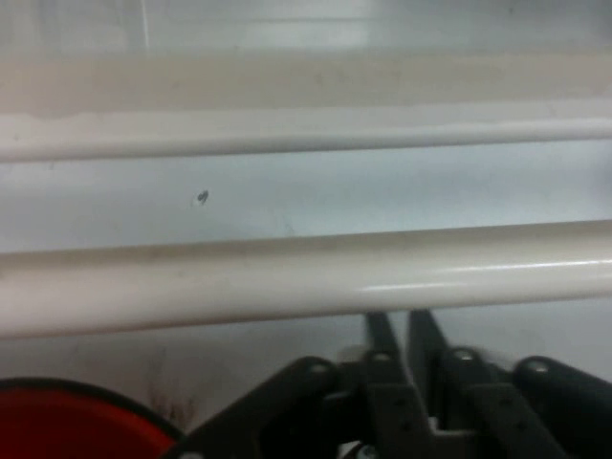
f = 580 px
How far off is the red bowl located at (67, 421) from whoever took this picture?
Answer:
21.0 cm.
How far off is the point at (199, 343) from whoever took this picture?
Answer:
28.2 cm.
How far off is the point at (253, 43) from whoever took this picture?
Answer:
30.1 cm.
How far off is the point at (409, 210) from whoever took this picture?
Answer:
30.5 cm.
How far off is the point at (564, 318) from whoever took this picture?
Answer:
29.9 cm.
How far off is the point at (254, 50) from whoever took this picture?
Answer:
30.1 cm.
